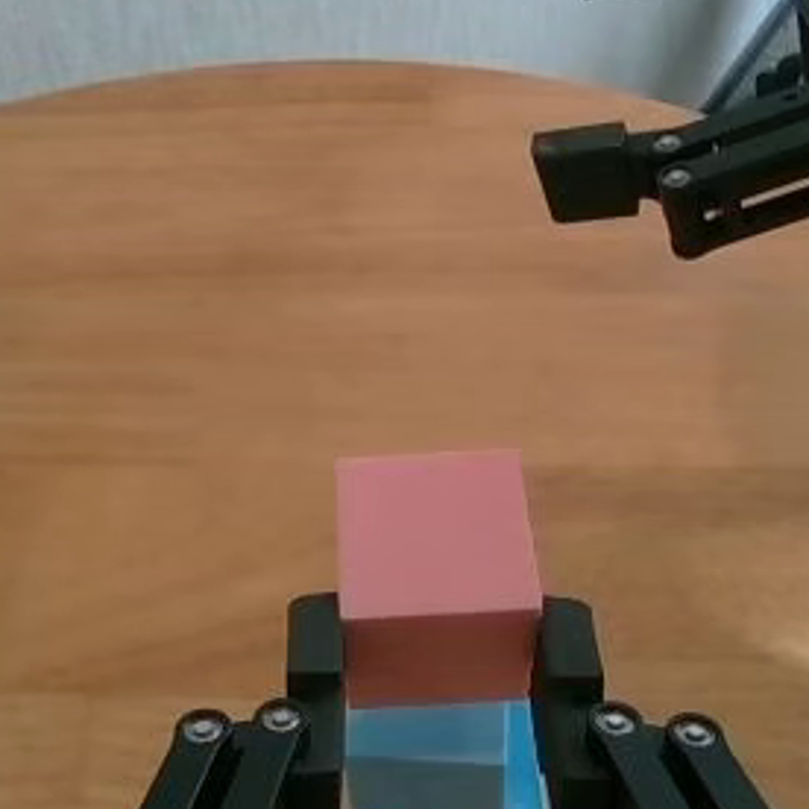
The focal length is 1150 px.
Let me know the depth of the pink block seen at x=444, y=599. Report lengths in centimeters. roughly 16.6 centimeters
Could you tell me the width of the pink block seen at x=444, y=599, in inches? roughly 1.1 inches
